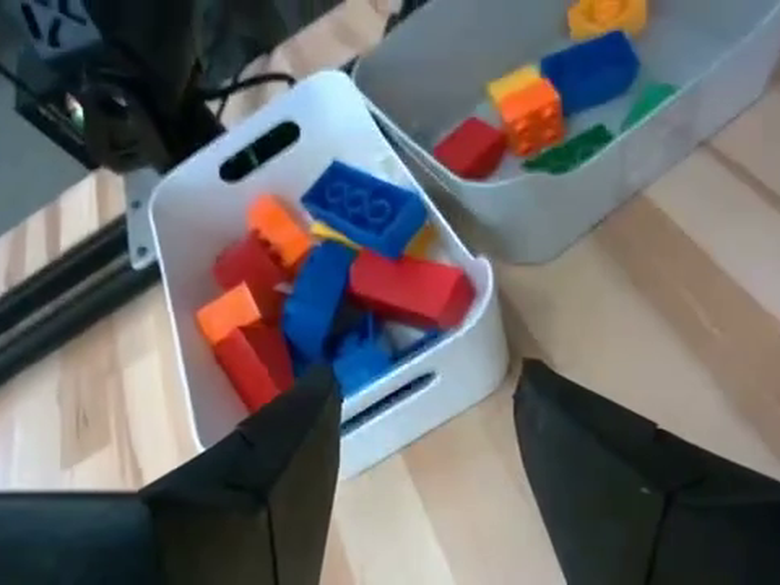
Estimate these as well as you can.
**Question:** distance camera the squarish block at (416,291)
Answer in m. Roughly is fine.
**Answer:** 0.26

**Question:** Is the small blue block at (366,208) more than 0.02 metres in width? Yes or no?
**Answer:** Yes

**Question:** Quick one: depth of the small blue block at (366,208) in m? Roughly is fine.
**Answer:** 0.27

